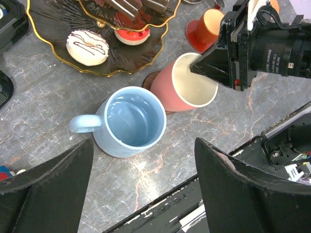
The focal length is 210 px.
- How wide do my fingers need to spread to hold the donut at (87, 47) (centimeters)?
= 6.9
- Using depth, how far is the donut at (87, 47) from the blue mug at (131, 122) (centimeters)?
= 14.3
